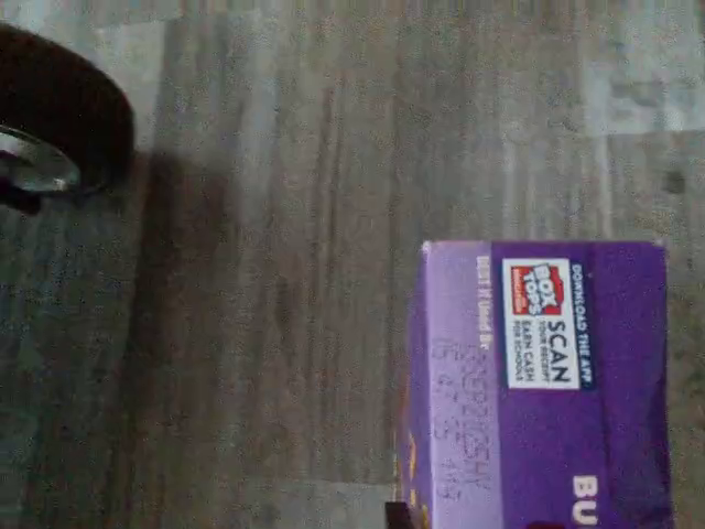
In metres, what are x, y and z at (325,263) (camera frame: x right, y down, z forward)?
(-0.028, -0.010, 0.506)

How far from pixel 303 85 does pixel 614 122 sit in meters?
0.246

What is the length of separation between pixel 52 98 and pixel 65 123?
2.0cm

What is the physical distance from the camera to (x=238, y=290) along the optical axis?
20.43 inches

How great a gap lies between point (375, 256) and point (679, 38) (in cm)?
27.0

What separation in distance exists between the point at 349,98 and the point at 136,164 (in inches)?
7.67

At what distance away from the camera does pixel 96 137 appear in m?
0.476

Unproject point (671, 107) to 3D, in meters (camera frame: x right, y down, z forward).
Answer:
(0.218, -0.119, 0.471)

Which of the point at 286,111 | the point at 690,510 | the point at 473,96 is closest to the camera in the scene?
the point at 690,510

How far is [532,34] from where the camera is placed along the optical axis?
512mm

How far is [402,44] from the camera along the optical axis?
0.539 metres

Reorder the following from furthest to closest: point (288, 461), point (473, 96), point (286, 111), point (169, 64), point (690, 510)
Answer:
1. point (169, 64)
2. point (286, 111)
3. point (473, 96)
4. point (288, 461)
5. point (690, 510)

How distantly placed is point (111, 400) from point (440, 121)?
0.335 m

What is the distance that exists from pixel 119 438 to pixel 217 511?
100 mm

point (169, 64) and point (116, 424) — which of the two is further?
point (169, 64)

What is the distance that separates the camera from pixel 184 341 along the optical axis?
1.704 feet

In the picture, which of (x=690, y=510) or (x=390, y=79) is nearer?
(x=690, y=510)

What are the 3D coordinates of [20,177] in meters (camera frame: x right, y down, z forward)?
(-0.274, -0.079, 0.537)

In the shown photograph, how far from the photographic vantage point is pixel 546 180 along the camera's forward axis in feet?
1.573

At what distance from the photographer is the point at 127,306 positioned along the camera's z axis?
54.1 cm

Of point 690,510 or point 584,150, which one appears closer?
point 690,510

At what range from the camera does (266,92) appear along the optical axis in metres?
0.560

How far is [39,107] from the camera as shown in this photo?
0.431 m
